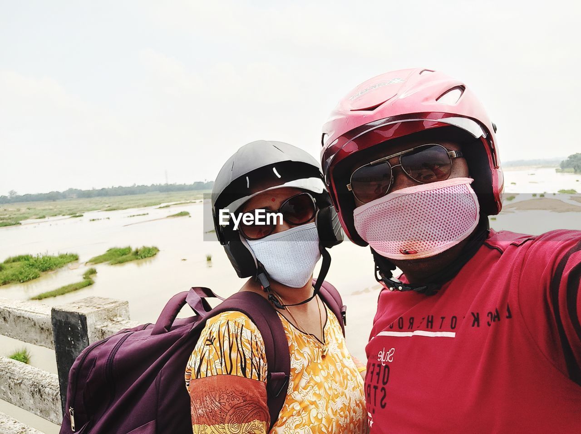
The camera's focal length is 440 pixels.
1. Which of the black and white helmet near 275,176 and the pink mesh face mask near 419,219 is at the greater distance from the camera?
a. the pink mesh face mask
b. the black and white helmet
b
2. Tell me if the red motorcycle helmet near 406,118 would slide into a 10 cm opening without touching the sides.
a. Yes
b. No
b
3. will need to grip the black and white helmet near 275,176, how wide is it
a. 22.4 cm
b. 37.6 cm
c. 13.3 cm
a
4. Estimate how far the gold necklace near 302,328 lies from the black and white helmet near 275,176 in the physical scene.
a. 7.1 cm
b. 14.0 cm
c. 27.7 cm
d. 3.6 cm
c
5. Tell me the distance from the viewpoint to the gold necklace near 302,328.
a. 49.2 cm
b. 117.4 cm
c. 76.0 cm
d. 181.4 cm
c
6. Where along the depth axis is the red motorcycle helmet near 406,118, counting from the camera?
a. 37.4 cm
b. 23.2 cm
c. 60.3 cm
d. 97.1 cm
c
